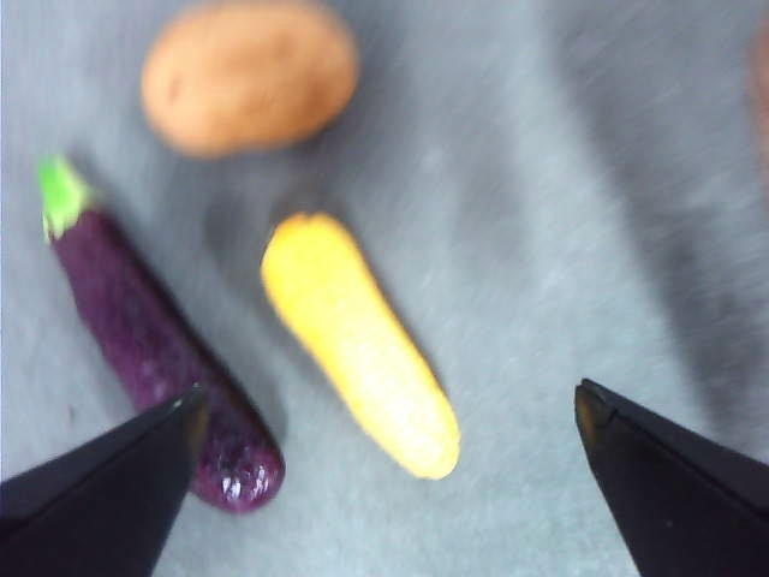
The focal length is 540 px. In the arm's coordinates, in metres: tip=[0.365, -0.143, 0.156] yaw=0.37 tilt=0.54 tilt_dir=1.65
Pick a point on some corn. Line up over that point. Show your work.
Corn: pixel (358, 343)
Going straight down, the gripper lands at: (354, 390)
Error right in the image ≈ 0.002 m
Error up in the image ≈ 0.020 m
Image right, in the arm's axes = (cos(yaw), sin(yaw)) = (cos(0.37), sin(0.37)) = (0.932, 0.362)
Image up, in the arm's axes = (-sin(yaw), cos(yaw)) = (-0.362, 0.932)
Move = error right * image right + error up * image up = 0.002 * (0.932, 0.362) + 0.020 * (-0.362, 0.932) = (-0.005, 0.019) m
New position = tip + move = (0.365, -0.143) + (-0.005, 0.019) = (0.360, -0.124) m
Distance to move = sqrt((-0.005)^2 + 0.019^2) = 0.01965 m
Lined up before the move (within 0.02 m)? 0.01965 < 0.02, so yes
